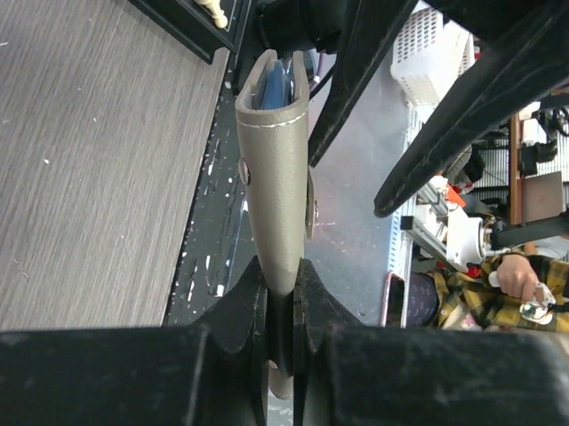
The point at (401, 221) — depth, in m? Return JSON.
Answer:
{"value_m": 0.782}
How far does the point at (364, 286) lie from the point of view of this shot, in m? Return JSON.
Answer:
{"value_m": 0.640}
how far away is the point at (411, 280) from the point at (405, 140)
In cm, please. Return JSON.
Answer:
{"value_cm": 32.5}
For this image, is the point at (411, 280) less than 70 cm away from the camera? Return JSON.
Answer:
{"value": false}
